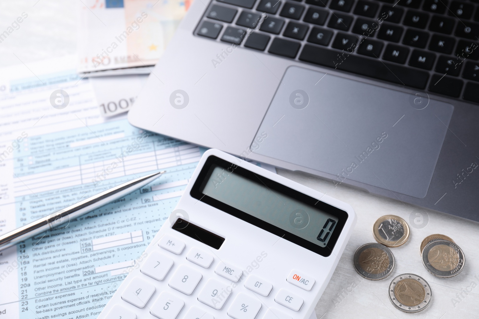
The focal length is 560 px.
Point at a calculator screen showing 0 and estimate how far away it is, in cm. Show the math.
Position in the image: (269, 205)
Endpoints: (200, 175), (338, 234)
Size in the image = √((338 − 200)² + (234 − 175)²) = 150 px
Physical size ≈ 9.0 cm
Distance from the camera = focal length × physical size ÷ size in the image = 560 × 9.0 ÷ 150 = 33.6 cm
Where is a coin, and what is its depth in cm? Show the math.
Position in the image: (410, 292)
Endpoints: (389, 285), (430, 300)
Size in the image = √((430 − 389)² + (300 − 285)²) = 44 px
Physical size ≈ 2.6 cm
Distance from the camera = focal length × physical size ÷ size in the image = 560 × 2.6 ÷ 44 = 33.1 cm
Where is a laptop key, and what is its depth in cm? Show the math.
Position in the image: (365, 67)
Endpoints: (301, 51), (427, 80)
Size in the image = √((427 − 301)² + (80 − 51)²) = 129 px
Physical size ≈ 8.9 cm
Distance from the camera = focal length × physical size ÷ size in the image = 560 × 8.9 ÷ 129 = 38.6 cm
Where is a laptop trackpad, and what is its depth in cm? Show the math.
Position in the image: (356, 131)
Endpoints: (267, 112), (439, 149)
Size in the image = √((439 − 267)² + (149 − 112)²) = 176 px
Physical size ≈ 11.6 cm
Distance from the camera = focal length × physical size ÷ size in the image = 560 × 11.6 ÷ 176 = 36.9 cm
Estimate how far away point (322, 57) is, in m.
0.392
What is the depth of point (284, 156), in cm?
36.5
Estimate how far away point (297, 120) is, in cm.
37.4
